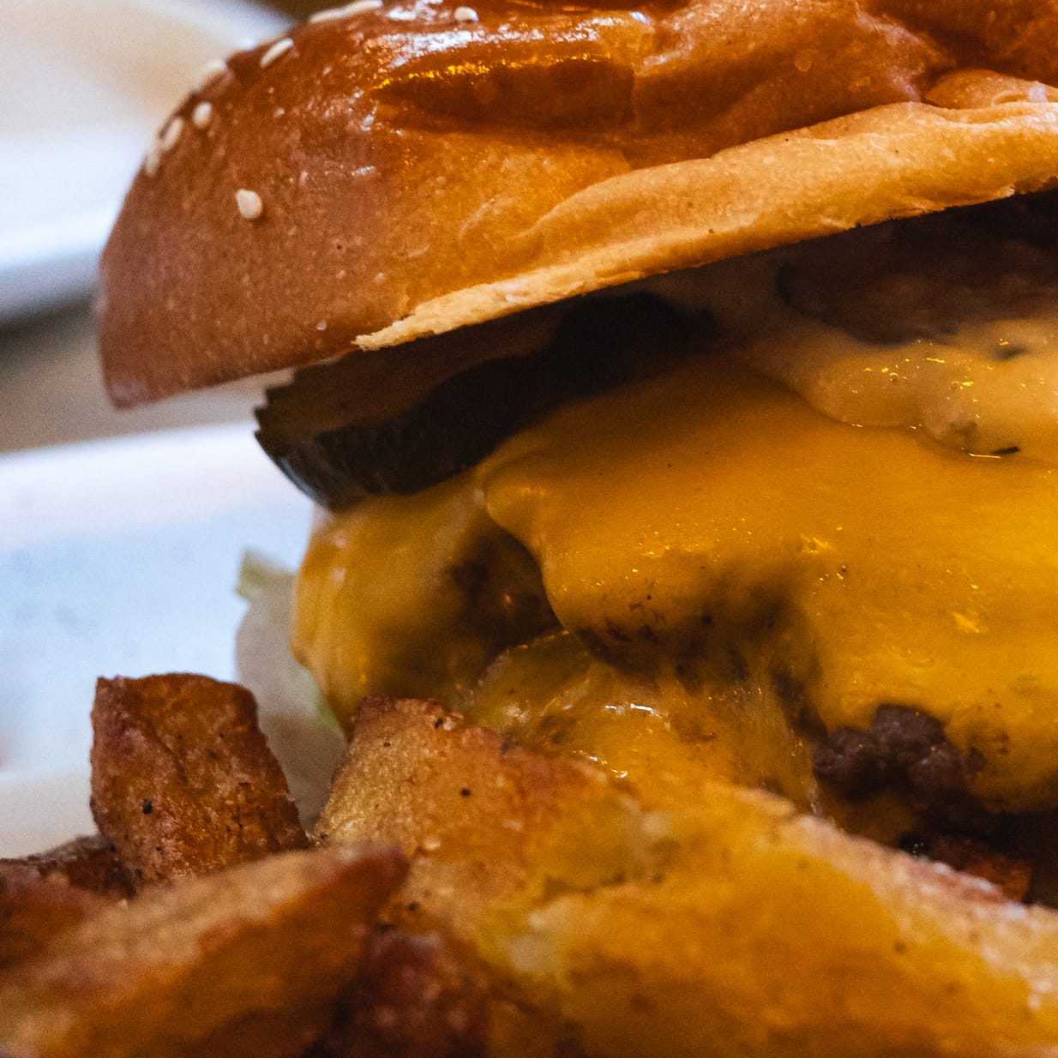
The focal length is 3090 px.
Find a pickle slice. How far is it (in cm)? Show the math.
Position in the image: (457, 393)
Edges: (268, 453), (693, 316)
Apparent size = √((693 - 268)² + (453 - 316)²) = 447 px
True size ≈ 4.0 cm
Distance = focal length × true size / apparent size = 3090 × 4.0 / 447 = 27.7 cm
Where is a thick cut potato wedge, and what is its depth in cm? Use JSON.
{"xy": [790, 951], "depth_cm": 21.3}
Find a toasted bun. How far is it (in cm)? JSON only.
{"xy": [721, 111], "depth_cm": 25.1}
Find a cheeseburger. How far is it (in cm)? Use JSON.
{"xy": [918, 411], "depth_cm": 26.2}
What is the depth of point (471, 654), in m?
0.278
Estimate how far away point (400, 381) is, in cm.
28.1
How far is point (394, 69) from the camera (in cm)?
25.7
